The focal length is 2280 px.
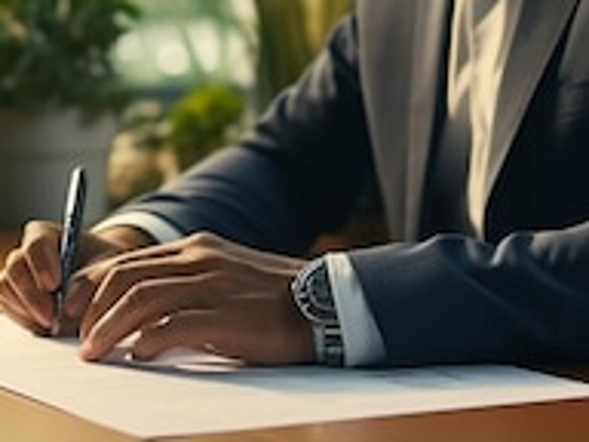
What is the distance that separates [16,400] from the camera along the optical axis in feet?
5.29

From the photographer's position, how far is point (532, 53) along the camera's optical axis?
2352 millimetres

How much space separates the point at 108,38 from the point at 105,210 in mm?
242

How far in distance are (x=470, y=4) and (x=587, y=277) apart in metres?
0.78

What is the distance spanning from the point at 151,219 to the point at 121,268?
21.0 inches

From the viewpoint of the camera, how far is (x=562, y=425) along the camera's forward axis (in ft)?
5.03

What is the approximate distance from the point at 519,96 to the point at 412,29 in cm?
32

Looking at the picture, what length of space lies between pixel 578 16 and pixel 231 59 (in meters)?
2.33

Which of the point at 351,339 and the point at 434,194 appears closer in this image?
the point at 351,339

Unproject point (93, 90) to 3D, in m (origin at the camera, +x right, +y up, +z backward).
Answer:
(-0.27, 0.18, -3.07)

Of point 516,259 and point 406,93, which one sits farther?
point 406,93

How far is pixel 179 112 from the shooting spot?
10.7 ft

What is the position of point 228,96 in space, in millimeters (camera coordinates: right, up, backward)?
(-93, 176, -3224)

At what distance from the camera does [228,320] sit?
1758mm

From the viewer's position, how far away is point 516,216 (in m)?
2.40

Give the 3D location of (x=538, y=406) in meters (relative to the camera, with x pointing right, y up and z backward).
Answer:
(0.17, -0.13, -1.61)

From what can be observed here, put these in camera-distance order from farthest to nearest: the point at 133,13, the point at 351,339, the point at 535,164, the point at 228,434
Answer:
the point at 133,13 > the point at 535,164 > the point at 351,339 > the point at 228,434

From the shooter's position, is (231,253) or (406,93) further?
(406,93)

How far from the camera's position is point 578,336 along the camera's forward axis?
6.03 ft

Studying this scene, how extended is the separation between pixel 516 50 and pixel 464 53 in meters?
0.24

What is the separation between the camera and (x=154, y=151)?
3.26 meters

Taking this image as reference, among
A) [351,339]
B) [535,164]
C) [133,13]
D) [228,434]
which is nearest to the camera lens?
[228,434]

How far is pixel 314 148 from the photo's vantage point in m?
2.77
